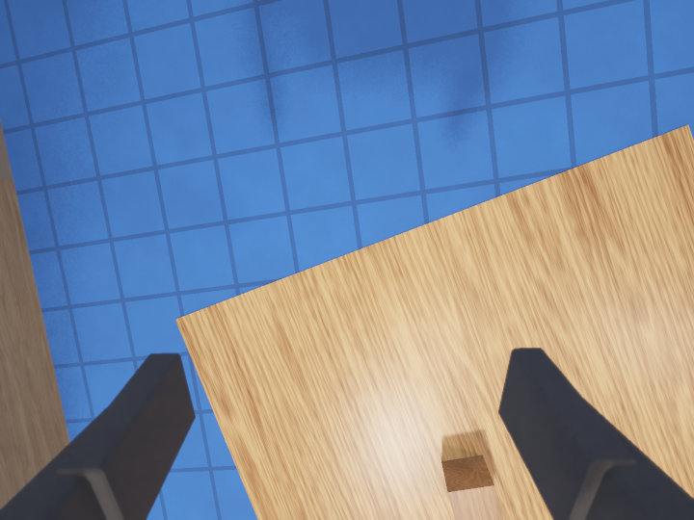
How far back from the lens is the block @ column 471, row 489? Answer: 8.0 in
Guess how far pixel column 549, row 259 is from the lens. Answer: 8.4 in
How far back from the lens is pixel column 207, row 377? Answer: 9.8 in
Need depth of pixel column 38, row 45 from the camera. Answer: 9.5 in
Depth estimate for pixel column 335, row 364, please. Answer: 9.3 in
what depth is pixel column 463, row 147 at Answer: 8.4 in
